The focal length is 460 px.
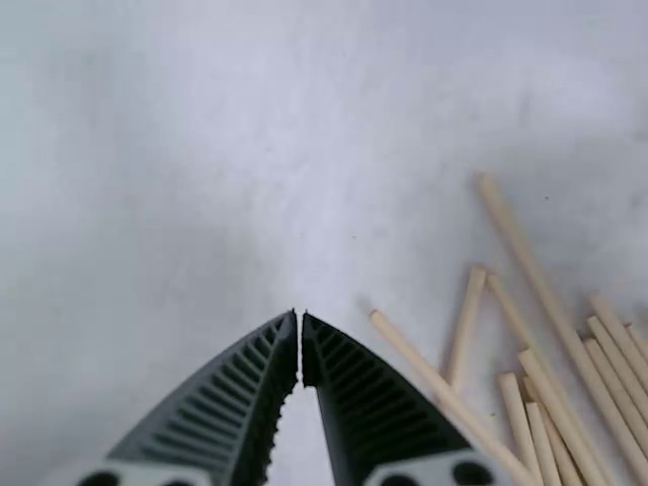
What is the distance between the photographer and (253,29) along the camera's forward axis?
0.167m

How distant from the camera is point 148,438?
0.271ft

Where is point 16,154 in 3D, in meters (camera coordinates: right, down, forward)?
(-0.107, -0.030, 0.166)

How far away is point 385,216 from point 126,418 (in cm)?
11.2

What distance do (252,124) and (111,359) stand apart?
95 mm

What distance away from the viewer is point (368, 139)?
0.164 meters

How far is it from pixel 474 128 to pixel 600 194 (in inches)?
1.92

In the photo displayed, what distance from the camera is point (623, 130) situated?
0.161 m

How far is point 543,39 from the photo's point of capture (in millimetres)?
164

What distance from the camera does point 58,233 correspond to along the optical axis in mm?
163

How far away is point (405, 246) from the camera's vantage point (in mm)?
159

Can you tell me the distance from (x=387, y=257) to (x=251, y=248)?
47mm

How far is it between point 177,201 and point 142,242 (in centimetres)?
1.9

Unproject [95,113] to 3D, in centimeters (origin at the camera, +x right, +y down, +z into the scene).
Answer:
(-7.9, -4.5, 16.7)

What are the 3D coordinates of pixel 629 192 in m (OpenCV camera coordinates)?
(0.109, -0.015, 0.159)

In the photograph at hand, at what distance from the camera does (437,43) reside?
16.6cm

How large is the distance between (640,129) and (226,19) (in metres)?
0.152

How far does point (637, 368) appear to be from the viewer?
151 millimetres
